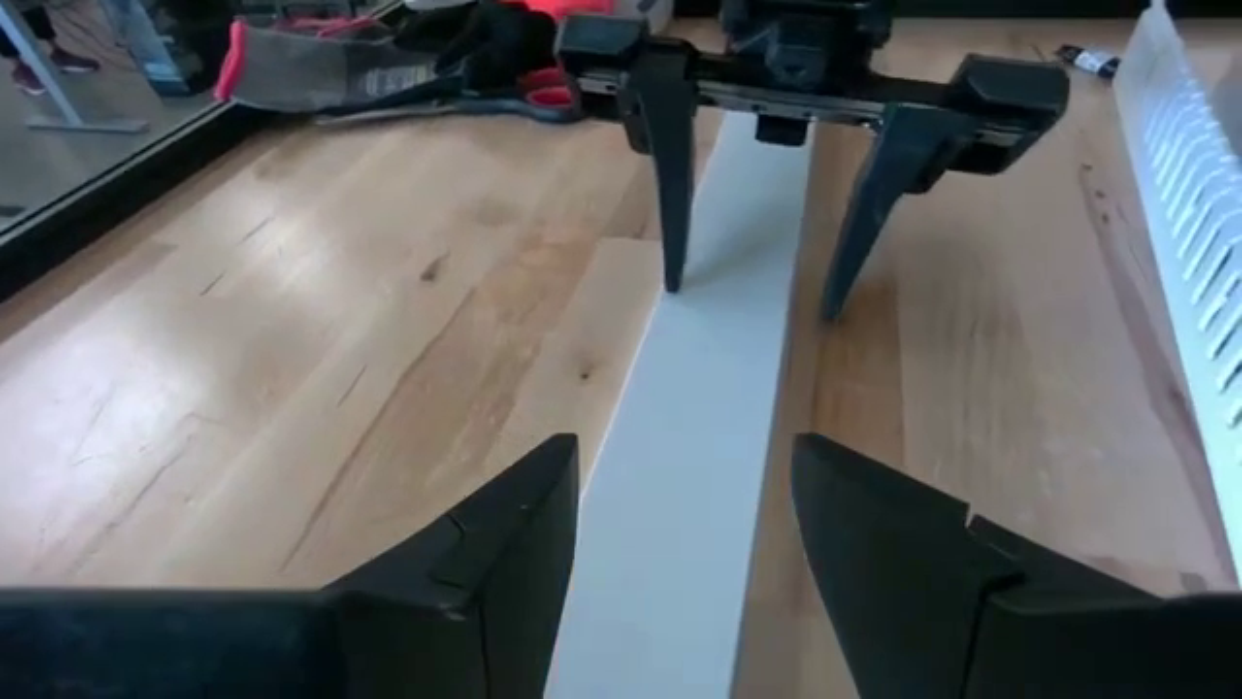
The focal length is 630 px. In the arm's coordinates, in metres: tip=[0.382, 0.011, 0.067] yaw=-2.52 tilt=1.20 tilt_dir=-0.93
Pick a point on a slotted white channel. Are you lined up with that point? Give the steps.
Slotted white channel: pixel (1184, 158)
Where the gripper would land if lowered straight down: (685, 660)
Error right in the image: about 0.214 m
Error up in the image: about 0.172 m
Image right, in the arm's axes = (cos(yaw), sin(yaw)) = (cos(-2.52), sin(-2.52)) = (-0.813, -0.582)
Image up, in the arm's axes = (-sin(yaw), cos(yaw)) = (0.582, -0.813)
Move = error right * image right + error up * image up = 0.214 * (-0.813, -0.582) + 0.172 * (0.582, -0.813) = (-0.074, -0.264) m
Target = tip + move = (0.382, 0.011) + (-0.074, -0.264) = (0.308, -0.253) m
Length of the move = sqrt((-0.074)^2 + (-0.264)^2) = 0.274 m
Lined up (within 0.02 m)? 0.274 >= 0.02, so no
